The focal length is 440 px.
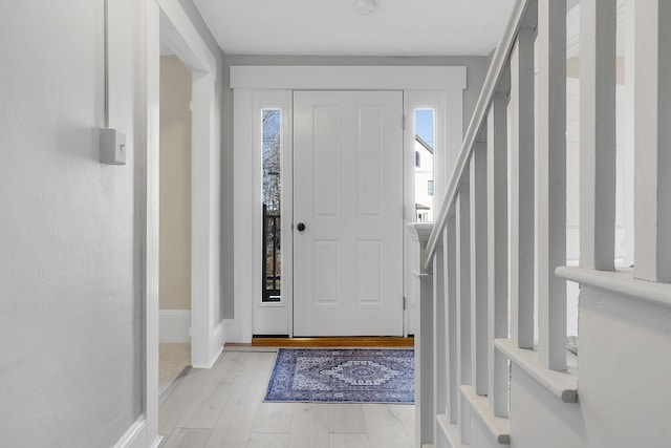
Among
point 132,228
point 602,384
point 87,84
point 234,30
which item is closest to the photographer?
point 602,384

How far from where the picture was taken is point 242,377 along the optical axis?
9.18 feet

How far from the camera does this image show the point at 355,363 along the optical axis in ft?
10.0

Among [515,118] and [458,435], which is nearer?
[515,118]

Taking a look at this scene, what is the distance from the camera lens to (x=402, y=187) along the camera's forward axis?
11.7ft

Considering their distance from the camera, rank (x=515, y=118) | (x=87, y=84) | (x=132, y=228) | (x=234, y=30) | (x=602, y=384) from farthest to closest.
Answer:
(x=234, y=30)
(x=132, y=228)
(x=87, y=84)
(x=515, y=118)
(x=602, y=384)

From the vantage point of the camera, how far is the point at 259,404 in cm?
239

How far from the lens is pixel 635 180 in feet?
1.81

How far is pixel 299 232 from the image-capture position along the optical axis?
355cm

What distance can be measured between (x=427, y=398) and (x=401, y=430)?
2.00ft

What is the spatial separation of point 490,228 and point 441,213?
1.22 feet

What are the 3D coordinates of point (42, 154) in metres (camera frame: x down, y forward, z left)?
(-0.19, 1.20, 0.80)

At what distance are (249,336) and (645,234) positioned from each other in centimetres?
324

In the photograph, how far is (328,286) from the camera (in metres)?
3.57

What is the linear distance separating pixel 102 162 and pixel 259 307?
224 cm

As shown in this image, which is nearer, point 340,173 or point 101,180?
point 101,180

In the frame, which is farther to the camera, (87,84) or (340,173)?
(340,173)

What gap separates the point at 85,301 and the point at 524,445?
1327 mm

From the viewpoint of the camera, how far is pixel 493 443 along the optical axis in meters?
0.97

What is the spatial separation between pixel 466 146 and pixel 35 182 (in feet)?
3.79

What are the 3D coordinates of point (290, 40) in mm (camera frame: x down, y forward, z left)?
(-1346, 3223, 327)

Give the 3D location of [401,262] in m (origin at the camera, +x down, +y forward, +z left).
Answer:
(0.32, 3.59, -0.54)

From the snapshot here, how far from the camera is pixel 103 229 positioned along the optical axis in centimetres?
154
